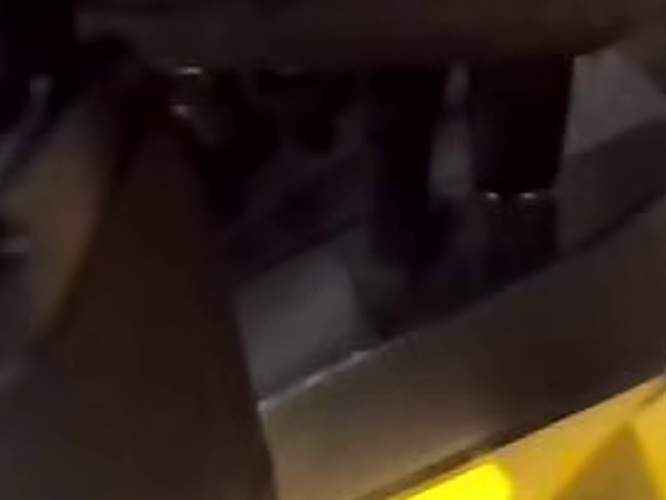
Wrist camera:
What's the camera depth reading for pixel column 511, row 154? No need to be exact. 12 centimetres
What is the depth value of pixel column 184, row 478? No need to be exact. 7 centimetres
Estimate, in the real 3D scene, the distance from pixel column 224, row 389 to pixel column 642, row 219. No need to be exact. 8 centimetres
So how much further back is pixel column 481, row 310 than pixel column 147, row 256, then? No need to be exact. 5 centimetres
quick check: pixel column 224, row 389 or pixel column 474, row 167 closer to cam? Pixel column 224, row 389
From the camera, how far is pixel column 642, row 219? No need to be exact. 12 centimetres
